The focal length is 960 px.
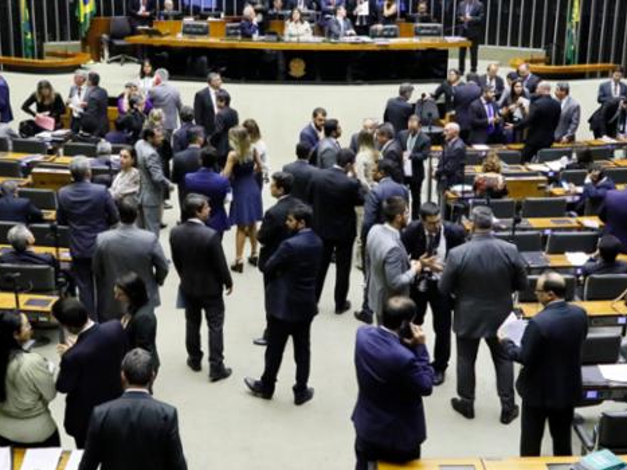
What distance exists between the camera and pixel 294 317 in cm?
643

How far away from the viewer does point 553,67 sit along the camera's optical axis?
17.4 meters

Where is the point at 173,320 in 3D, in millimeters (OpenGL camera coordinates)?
(-1214, -735, -8412)

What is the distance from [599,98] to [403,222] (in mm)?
8665

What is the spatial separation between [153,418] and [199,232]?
2.47 m

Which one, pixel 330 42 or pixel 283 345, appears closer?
pixel 283 345

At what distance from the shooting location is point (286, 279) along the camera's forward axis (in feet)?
20.7

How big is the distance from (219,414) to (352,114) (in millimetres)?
9246

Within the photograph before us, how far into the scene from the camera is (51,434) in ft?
16.8

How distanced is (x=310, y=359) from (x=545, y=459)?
9.08 feet

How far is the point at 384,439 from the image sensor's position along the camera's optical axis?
478 cm

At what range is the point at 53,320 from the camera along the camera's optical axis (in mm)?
7163

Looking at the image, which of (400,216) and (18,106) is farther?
(18,106)

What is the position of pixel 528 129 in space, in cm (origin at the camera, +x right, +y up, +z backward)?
(261, 129, -1171)

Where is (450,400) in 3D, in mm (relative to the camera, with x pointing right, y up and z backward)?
(978, -1180, -7006)

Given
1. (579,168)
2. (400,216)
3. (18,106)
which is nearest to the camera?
(400,216)

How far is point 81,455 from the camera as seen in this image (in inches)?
193

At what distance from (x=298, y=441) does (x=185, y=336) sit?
1633 mm

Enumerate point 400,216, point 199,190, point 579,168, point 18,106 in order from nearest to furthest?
point 400,216
point 199,190
point 579,168
point 18,106

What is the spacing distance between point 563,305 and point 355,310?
139 inches

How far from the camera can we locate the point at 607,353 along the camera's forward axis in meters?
6.34

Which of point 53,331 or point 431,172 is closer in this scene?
point 53,331

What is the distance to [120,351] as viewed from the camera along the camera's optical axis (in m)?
5.04
